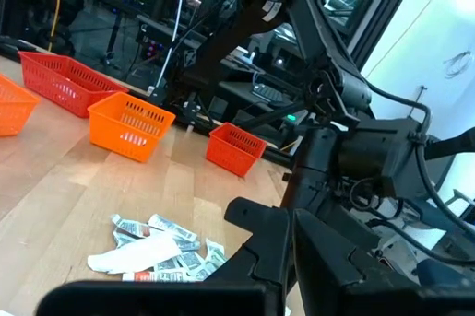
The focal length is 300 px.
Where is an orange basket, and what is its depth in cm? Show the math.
Position in the image: (128, 128)
Endpoints: (88, 110), (159, 138)
Apparent size = √((159 − 88)² + (138 − 110)²) = 76 px
True size ≈ 11.1 cm
Depth = focal length × true size ÷ apparent size = 300 × 11.1 ÷ 76 = 43.8 cm
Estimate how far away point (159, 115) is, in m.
0.580
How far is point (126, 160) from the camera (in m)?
0.477
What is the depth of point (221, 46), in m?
0.592
